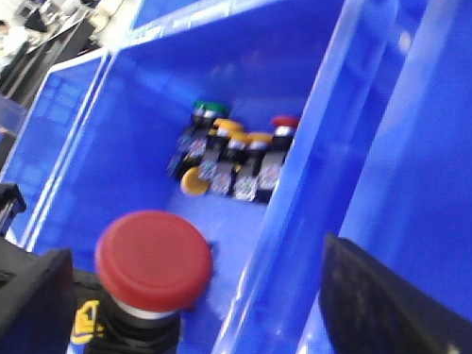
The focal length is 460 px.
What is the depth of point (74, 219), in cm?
56.7
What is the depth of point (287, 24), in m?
0.303
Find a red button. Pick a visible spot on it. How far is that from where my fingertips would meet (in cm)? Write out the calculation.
Where the fingertips would meet: pixel (197, 277), depth ≈ 11.7 cm
Red button: pixel (154, 258), depth ≈ 14.2 cm
Forward = object depth − fingertip depth = 14.2 − 11.7 = 2.5 cm
Right of the fingertips ≈ -1.3 cm
Down from the fingertips ≈ 0.1 cm
Distance = √(forward² + right² + down²) = √(2.5² + (-1.3)² + 0.1²) = 2.8 cm
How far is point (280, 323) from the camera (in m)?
0.220
